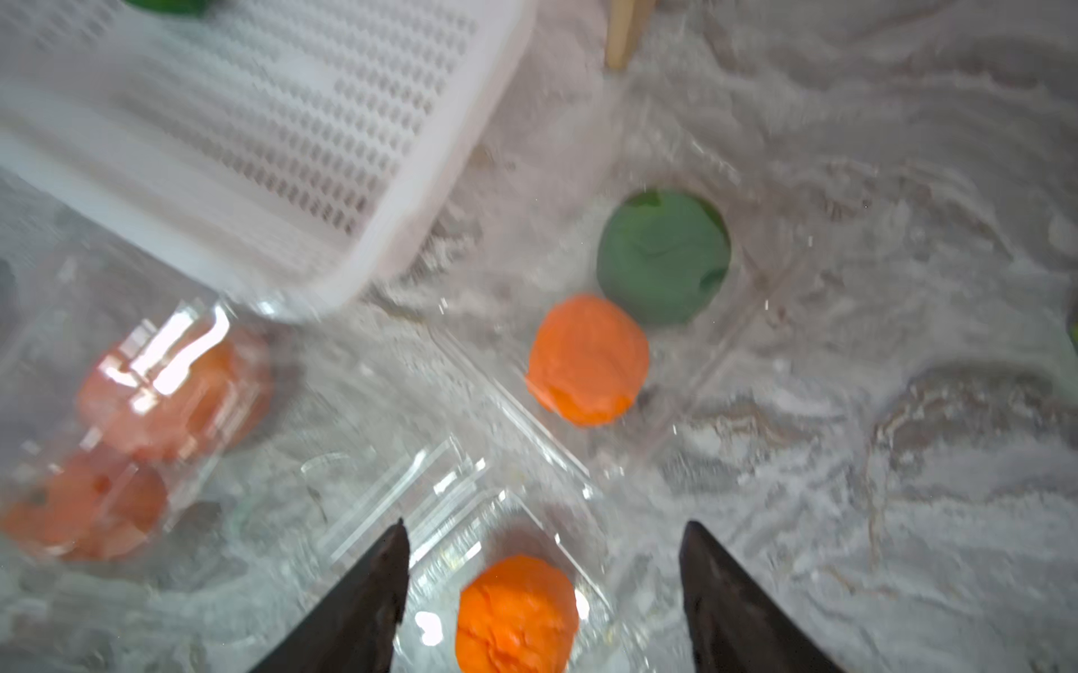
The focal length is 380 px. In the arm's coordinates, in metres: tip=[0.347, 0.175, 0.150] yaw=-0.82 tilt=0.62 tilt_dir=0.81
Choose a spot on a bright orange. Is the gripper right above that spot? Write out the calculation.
Bright orange: pixel (585, 377)
Where the gripper would land: (551, 455)
Gap right in the image ≈ 0.018 m
Gap up in the image ≈ 0.043 m
Image right, in the arm's axes = (cos(yaw), sin(yaw)) = (cos(-0.82), sin(-0.82)) = (0.682, -0.731)
Image up, in the arm's axes = (-sin(yaw), cos(yaw)) = (0.731, 0.682)
Move = gap right · image right + gap up · image up = 0.018 · (0.682, -0.731) + 0.043 · (0.731, 0.682) = (0.044, 0.016) m
Target = tip + move = (0.347, 0.175) + (0.044, 0.016) = (0.391, 0.191) m
Distance to move = √(0.044² + 0.016²) = 0.047 m
Lined up (within 0.02 m)? 0.047 ≥ 0.02, so no
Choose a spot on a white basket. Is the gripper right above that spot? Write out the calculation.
White basket: pixel (264, 136)
Where the gripper would land: (551, 455)
Gap right in the image ≈ -0.205 m
Gap up in the image ≈ 0.204 m
Image right, in the arm's axes = (cos(yaw), sin(yaw)) = (cos(-0.82), sin(-0.82)) = (0.682, -0.731)
Image up, in the arm's axes = (-sin(yaw), cos(yaw)) = (0.731, 0.682)
Move = gap right · image right + gap up · image up = -0.205 · (0.682, -0.731) + 0.204 · (0.731, 0.682) = (0.009, 0.289) m
Target = tip + move = (0.347, 0.175) + (0.009, 0.289) = (0.356, 0.464) m
Distance to move = √(0.009² + 0.289²) = 0.289 m
Lined up (within 0.02 m)? 0.289 ≥ 0.02, so no
